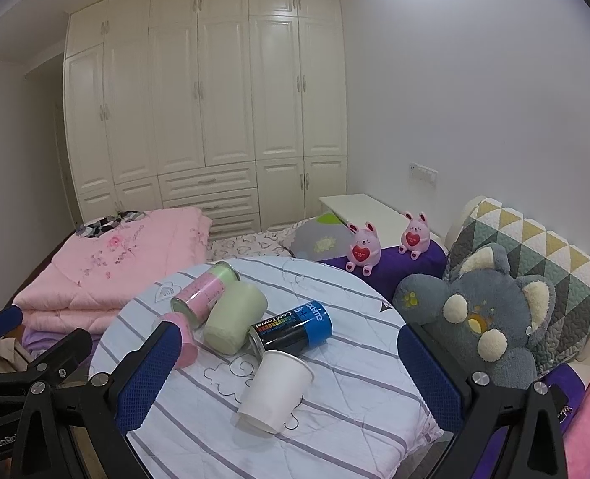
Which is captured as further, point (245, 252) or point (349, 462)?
point (245, 252)

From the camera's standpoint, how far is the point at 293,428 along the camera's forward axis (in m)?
0.250

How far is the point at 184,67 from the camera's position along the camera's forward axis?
4.957 feet

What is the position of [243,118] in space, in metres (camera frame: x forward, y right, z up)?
(1.817, -0.392, 0.934)

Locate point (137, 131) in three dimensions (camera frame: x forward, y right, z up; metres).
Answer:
(1.601, -1.202, 0.847)

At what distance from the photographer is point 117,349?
0.345 meters

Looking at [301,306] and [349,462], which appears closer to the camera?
[349,462]

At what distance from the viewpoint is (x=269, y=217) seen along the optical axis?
219.4 cm

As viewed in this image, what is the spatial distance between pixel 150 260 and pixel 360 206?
1315mm

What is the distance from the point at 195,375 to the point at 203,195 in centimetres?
182.9

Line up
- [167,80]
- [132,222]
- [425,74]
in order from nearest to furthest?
[425,74] → [132,222] → [167,80]

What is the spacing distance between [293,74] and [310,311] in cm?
199.4

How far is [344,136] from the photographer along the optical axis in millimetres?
2090

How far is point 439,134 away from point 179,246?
4.595ft

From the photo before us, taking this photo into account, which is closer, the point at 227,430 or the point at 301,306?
the point at 227,430

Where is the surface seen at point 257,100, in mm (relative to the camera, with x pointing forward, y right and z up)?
(1787, -282, 1077)

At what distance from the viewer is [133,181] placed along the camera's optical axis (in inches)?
68.43

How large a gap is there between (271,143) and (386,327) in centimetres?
183.8

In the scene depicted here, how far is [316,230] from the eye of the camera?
143.6 cm

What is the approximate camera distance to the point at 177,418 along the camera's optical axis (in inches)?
9.80

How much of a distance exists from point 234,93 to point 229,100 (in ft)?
0.227

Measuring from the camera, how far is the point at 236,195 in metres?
2.041

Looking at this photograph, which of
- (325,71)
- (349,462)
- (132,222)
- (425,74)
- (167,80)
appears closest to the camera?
(349,462)
